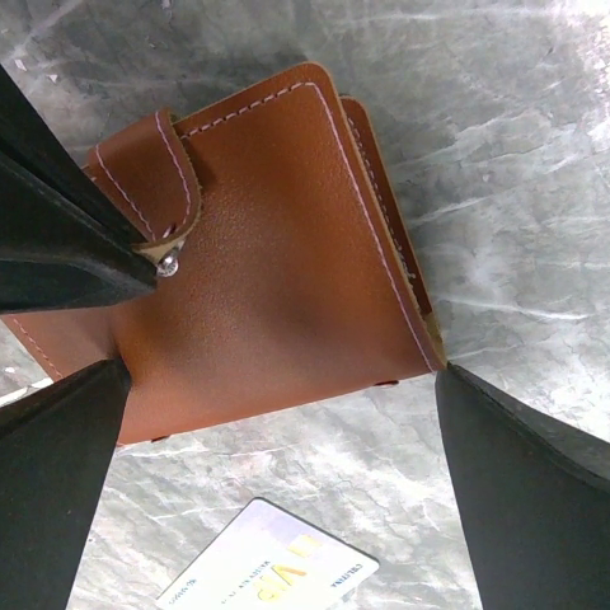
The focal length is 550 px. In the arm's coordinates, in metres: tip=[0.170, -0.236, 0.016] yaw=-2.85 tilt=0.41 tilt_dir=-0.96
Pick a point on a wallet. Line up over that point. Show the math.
Wallet: pixel (281, 320)
Spot straight below the gripper: (278, 372)
Gap right in the picture ~ 0.002 m
Gap up in the picture ~ 0.021 m
Picture right, in the arm's axes = (cos(yaw), sin(yaw)) = (cos(-2.85), sin(-2.85)) = (-0.958, -0.287)
Picture up, in the arm's axes = (-sin(yaw), cos(yaw)) = (0.287, -0.958)
Move = gap right * picture right + gap up * picture up = 0.002 * (-0.958, -0.287) + 0.021 * (0.287, -0.958) = (0.004, -0.021) m
Target = tip + move = (0.170, -0.236) + (0.004, -0.021) = (0.174, -0.257) m
Distance to move = sqrt(0.004**2 + (-0.021)**2) = 0.021 m
Already lined up (within 0.02 m)? 0.021 >= 0.02, so no
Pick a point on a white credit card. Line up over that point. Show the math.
White credit card: pixel (273, 564)
Spot straight below the gripper: (278, 372)
Gap right in the picture ~ -0.005 m
Gap up in the picture ~ -0.097 m
Picture right, in the arm's axes = (cos(yaw), sin(yaw)) = (cos(-2.85), sin(-2.85)) = (-0.958, -0.287)
Picture up, in the arm's axes = (-sin(yaw), cos(yaw)) = (0.287, -0.958)
Move = gap right * picture right + gap up * picture up = -0.005 * (-0.958, -0.287) + (-0.097) * (0.287, -0.958) = (-0.023, 0.094) m
Target = tip + move = (0.170, -0.236) + (-0.023, 0.094) = (0.147, -0.142) m
Distance to move = sqrt((-0.023)**2 + 0.094**2) = 0.097 m
Already lined up (within 0.02 m)? 0.097 >= 0.02, so no
